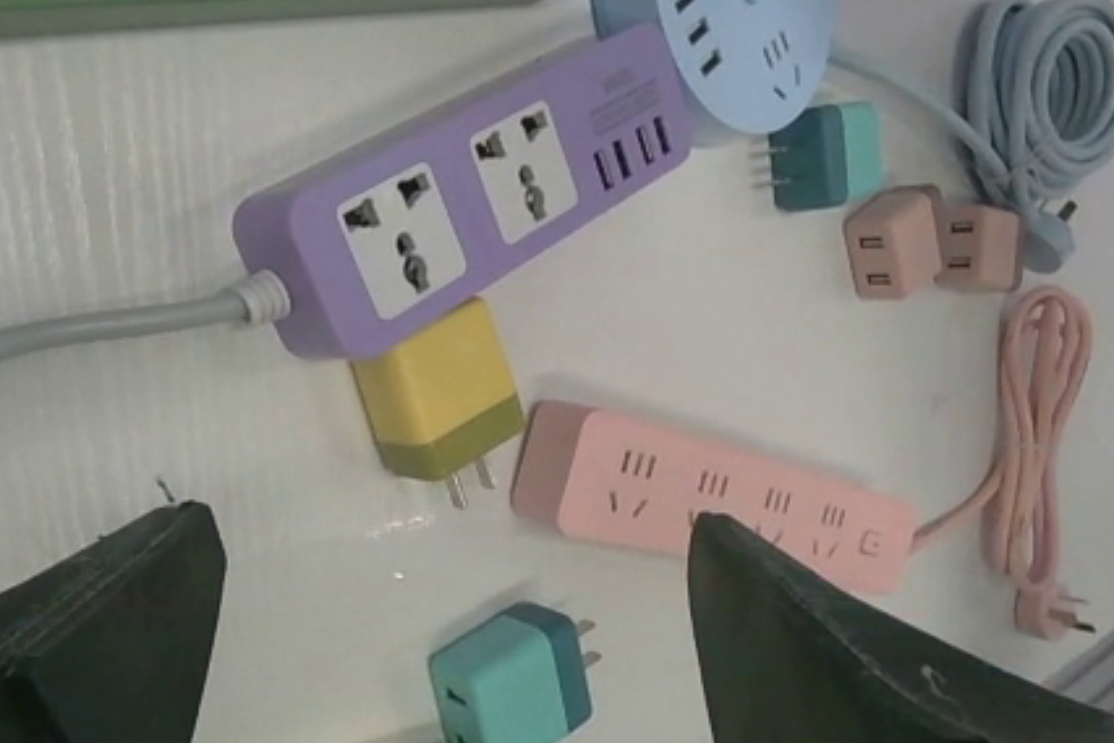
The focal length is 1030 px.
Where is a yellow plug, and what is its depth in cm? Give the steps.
Pixel: (445, 391)
Edges: (375, 435), (514, 387)
Span in pixels = sqrt((514 - 375)**2 + (435 - 387)**2) = 147 px
Actual span ~ 4.4 cm
Depth = focal length * actual span / span in pixels = 1030 * 4.4 / 147 = 30.8 cm
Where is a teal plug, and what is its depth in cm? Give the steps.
Pixel: (516, 684)
Edges: (442, 731), (579, 644)
Span in pixels = sqrt((579 - 442)**2 + (731 - 644)**2) = 162 px
Actual span ~ 5.3 cm
Depth = focal length * actual span / span in pixels = 1030 * 5.3 / 162 = 33.7 cm
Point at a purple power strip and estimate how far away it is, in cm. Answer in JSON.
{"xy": [472, 207], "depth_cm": 29.3}
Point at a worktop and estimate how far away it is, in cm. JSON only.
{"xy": [27, 221], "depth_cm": 24.6}
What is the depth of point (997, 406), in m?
0.59
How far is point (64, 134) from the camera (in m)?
0.25
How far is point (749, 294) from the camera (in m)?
0.43
